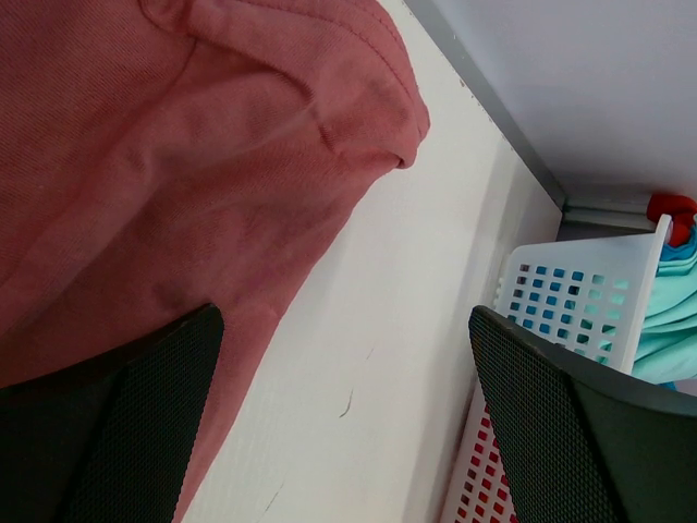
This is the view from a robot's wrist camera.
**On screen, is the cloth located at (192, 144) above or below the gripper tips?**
above

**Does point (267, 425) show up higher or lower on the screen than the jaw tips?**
lower

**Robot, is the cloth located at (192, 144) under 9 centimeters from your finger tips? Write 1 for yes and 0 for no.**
1

